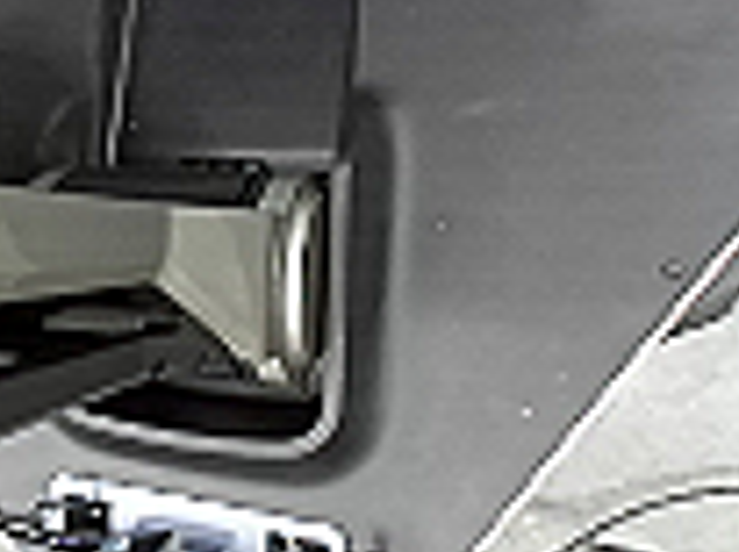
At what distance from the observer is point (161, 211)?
0.928 ft

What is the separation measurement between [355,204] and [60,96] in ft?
0.939

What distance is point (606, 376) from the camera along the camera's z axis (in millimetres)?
448

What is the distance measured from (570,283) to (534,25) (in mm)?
177

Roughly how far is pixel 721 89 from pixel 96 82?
1.526 ft

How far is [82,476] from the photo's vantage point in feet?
1.838

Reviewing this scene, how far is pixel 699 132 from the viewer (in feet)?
1.451

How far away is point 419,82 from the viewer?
0.465 metres

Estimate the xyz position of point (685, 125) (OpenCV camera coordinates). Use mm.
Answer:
(201, -97, 443)

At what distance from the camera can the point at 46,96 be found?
541 millimetres

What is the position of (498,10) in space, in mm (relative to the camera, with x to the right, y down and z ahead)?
(87, -183, 458)

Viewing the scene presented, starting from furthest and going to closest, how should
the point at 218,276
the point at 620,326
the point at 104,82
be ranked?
the point at 104,82 > the point at 620,326 > the point at 218,276

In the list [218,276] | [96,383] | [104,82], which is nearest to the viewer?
[96,383]

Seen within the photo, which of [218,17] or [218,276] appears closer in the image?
[218,276]

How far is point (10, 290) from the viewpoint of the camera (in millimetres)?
204

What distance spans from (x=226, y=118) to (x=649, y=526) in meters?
0.572

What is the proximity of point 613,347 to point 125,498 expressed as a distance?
0.396 m

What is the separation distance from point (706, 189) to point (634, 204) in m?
0.042

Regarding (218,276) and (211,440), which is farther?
(211,440)

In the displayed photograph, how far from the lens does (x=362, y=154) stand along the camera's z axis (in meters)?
0.471

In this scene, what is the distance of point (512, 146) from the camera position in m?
0.461

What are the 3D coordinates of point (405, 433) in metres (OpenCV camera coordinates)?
(0.024, 0.114, 0.476)
